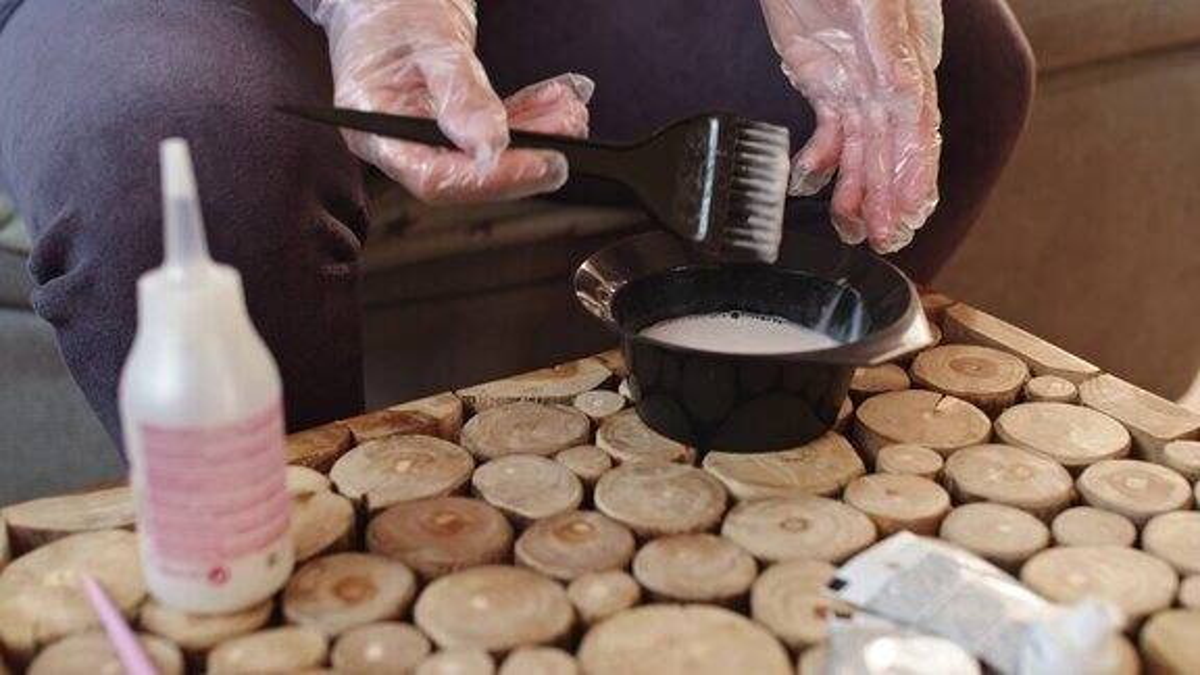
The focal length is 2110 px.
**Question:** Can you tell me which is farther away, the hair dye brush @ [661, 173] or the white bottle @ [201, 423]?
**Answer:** The hair dye brush

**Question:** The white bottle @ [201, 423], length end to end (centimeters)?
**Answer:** 16.6 centimeters

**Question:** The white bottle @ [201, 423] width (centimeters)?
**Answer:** 5.5 centimeters

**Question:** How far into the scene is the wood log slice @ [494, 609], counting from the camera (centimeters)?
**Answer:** 78.5 centimeters

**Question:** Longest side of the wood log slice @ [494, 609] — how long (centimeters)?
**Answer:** 5.9 centimeters

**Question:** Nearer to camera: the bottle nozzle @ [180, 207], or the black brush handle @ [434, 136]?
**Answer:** The bottle nozzle

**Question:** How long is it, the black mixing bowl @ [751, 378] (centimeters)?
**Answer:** 15.2 centimeters

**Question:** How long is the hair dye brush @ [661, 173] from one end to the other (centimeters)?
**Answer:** 22.0 centimeters

